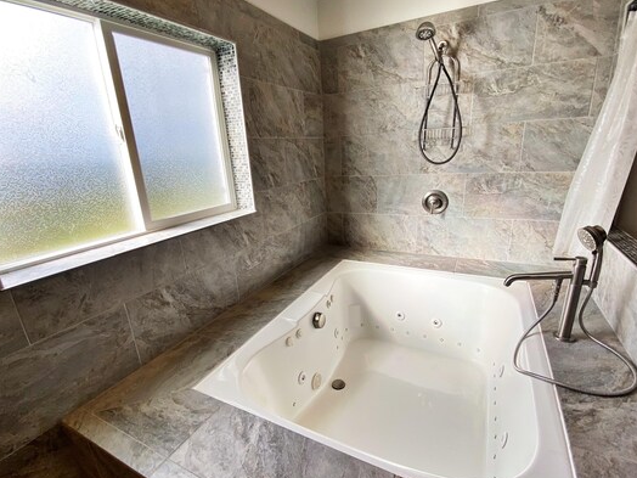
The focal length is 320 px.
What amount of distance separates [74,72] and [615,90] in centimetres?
225

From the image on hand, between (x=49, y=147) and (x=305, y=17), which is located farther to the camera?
(x=305, y=17)

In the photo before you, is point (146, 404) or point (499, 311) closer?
point (146, 404)

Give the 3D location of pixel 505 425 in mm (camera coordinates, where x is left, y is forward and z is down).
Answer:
(-730, 1262, 733)

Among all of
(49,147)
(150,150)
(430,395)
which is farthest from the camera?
(430,395)

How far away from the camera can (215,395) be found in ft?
3.64

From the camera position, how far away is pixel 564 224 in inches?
71.4

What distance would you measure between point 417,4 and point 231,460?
243 centimetres

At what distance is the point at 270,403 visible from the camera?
136 cm

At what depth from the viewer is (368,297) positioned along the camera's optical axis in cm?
214

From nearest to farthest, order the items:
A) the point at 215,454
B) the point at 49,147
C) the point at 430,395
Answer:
the point at 215,454
the point at 49,147
the point at 430,395

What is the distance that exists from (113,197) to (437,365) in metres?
1.88

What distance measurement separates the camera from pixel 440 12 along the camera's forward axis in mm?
1945

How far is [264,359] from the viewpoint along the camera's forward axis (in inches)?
54.0

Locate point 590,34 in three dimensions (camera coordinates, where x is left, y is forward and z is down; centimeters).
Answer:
(-138, 172, -104)

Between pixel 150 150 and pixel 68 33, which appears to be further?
pixel 150 150

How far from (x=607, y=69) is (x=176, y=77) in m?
2.15

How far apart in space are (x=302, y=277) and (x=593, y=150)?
166cm

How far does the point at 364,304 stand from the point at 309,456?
1338 millimetres

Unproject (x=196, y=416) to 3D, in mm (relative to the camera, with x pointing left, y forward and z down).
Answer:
(402, 1028, 582)

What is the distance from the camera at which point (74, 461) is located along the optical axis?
3.48ft

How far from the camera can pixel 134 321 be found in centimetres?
124

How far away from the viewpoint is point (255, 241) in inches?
73.0
